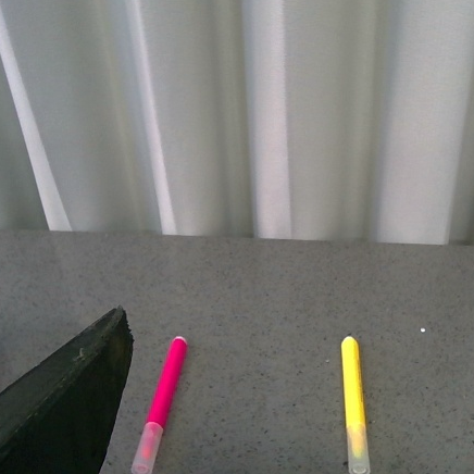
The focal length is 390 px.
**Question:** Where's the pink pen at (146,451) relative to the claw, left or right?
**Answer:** To reach the pink pen at (146,451), the hand has to go left.

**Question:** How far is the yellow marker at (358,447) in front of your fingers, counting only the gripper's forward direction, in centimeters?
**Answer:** Projected onto the approach axis, the distance from the fingertips to the yellow marker at (358,447) comes to 9.7 centimeters.

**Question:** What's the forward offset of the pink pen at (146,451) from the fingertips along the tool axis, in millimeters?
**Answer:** In the pointing direction, the distance still to close between the jaws and the pink pen at (146,451) is 93 millimeters.

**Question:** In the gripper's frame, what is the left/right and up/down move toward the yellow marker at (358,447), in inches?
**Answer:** To line the gripper up with the yellow marker at (358,447) in its own frame, it should move 2.1 inches to the right and 9.3 inches down.

